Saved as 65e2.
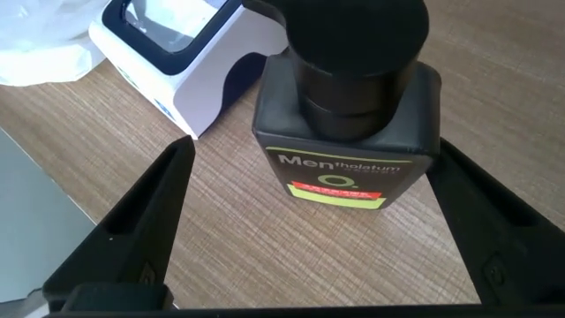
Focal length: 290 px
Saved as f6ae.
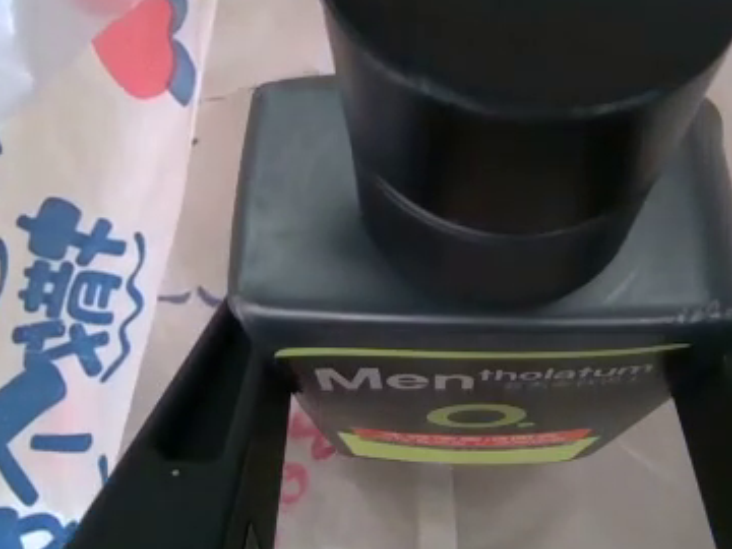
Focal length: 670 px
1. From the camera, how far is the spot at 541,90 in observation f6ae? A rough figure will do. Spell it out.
Five centimetres
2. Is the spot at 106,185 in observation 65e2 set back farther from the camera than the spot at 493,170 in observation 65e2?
Yep
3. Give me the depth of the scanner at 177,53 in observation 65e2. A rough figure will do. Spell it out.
Sixteen centimetres
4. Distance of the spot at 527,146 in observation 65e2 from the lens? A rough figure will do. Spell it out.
Sixteen centimetres
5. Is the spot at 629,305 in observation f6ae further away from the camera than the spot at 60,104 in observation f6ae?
Nope
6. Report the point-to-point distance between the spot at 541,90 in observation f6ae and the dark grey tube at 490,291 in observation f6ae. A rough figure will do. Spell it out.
Three centimetres
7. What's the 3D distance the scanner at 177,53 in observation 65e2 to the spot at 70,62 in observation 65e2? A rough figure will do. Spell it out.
Twelve centimetres
